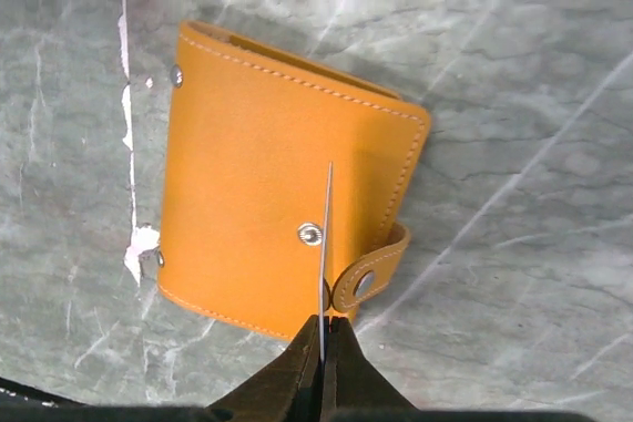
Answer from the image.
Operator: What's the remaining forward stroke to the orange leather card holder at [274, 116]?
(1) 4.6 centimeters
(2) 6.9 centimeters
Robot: 1
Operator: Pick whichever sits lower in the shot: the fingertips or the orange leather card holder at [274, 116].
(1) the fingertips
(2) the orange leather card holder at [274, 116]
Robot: 1
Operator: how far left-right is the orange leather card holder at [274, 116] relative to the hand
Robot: 1.6 centimeters to the left.
